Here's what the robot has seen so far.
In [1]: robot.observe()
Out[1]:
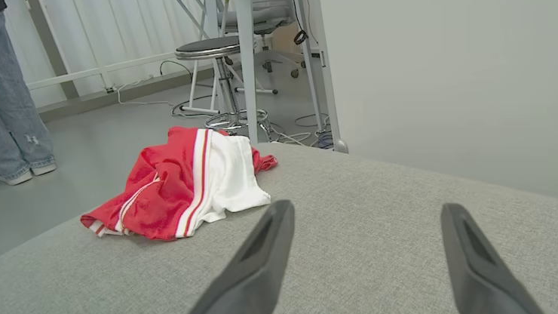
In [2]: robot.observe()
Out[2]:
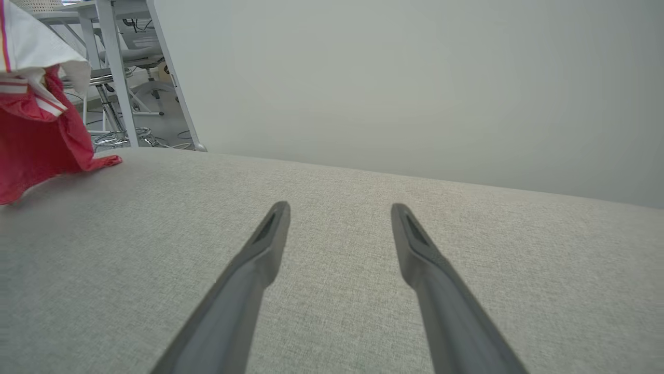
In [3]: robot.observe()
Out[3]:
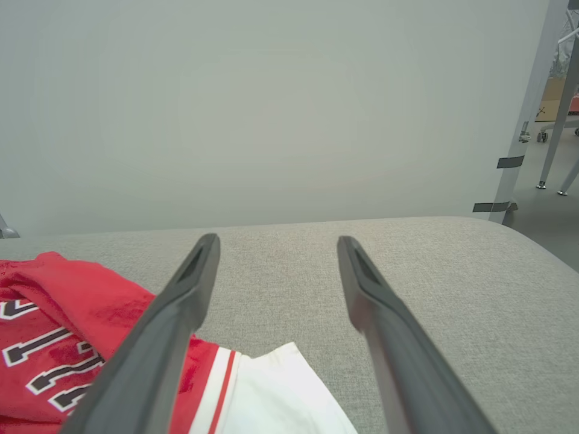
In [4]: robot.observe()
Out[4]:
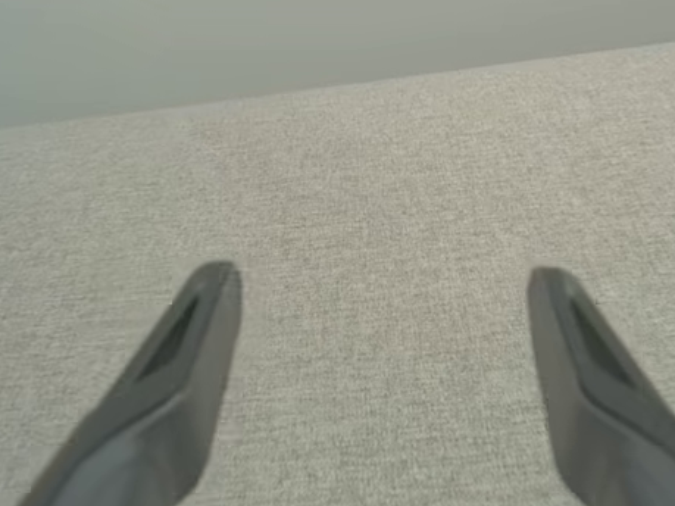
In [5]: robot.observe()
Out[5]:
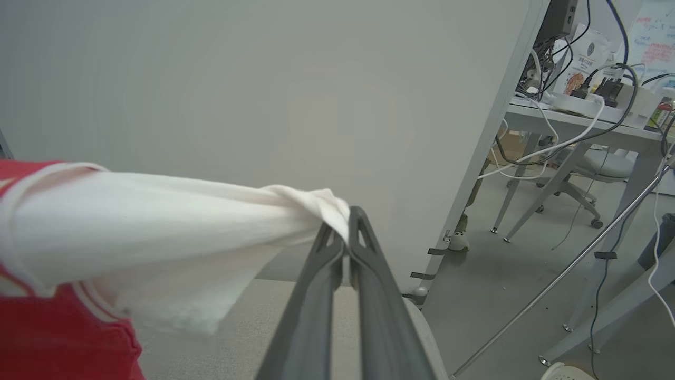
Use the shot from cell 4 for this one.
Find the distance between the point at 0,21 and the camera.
I'd estimate 59.2 cm.
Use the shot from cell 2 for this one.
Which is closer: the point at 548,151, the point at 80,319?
Should be the point at 80,319.
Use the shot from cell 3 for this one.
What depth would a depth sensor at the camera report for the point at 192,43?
Looks like 49.0 cm.
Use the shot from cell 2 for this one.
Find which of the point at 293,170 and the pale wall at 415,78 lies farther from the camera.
Farther: the pale wall at 415,78
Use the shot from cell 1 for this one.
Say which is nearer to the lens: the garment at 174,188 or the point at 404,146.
The garment at 174,188 is closer to the camera.
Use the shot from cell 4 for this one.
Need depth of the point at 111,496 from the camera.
About 7.2 cm from the camera.
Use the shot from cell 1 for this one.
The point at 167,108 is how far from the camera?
The camera is 287.6 cm from the point at 167,108.
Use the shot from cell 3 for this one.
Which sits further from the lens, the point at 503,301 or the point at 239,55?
Looks like the point at 239,55.
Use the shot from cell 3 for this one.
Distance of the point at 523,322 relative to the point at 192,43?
It's about 58.3 cm.
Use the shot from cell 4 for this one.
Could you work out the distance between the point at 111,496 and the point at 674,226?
Somewhere around 22.9 cm.
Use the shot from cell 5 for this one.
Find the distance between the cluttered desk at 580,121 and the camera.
The cluttered desk at 580,121 sits about 57.6 cm away.
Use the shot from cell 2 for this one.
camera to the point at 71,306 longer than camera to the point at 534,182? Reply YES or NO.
NO
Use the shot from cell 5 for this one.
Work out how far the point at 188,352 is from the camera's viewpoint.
37.1 cm, roughly.
